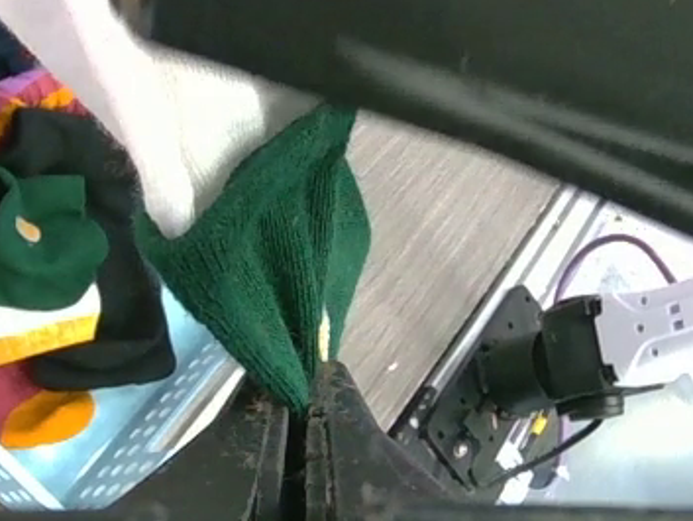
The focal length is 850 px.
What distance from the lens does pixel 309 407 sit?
0.115 metres

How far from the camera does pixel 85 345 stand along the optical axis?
453mm

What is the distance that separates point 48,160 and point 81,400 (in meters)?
0.133

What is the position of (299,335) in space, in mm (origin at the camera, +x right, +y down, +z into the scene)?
(-7, 11, 128)

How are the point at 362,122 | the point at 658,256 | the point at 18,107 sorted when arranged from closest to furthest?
1. the point at 18,107
2. the point at 362,122
3. the point at 658,256

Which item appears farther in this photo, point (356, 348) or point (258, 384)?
point (356, 348)

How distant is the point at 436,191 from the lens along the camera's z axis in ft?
2.489

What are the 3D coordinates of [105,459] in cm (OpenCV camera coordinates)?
(-13.9, 11.4, 47.9)

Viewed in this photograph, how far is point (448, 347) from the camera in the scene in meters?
0.709

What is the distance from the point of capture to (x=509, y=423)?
2.347ft

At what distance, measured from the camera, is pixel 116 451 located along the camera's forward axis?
477 mm

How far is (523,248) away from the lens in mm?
818

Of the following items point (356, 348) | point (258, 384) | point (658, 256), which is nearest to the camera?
point (258, 384)

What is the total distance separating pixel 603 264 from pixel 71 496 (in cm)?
61.4

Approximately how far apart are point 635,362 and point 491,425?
0.156 m

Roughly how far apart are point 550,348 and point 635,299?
87 millimetres

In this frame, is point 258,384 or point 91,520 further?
point 258,384

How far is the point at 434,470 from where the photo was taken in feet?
2.138

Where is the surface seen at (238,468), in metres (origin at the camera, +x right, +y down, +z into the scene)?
(-0.012, 0.022, 0.091)

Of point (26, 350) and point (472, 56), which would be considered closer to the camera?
point (472, 56)

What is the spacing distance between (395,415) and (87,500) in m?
0.265

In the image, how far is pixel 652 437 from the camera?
86.0cm

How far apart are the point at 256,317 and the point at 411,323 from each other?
0.574 meters
